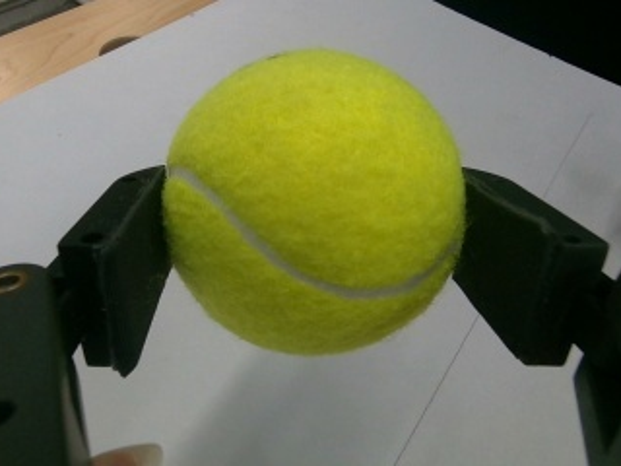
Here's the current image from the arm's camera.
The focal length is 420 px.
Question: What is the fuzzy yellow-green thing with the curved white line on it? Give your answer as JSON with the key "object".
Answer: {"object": "tennis ball"}

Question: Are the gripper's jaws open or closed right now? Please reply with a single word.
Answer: Open

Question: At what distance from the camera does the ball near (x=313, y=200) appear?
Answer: ~79 millimeters

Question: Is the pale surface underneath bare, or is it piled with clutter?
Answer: The pale surface is mostly bare, with just a thin line running across it.

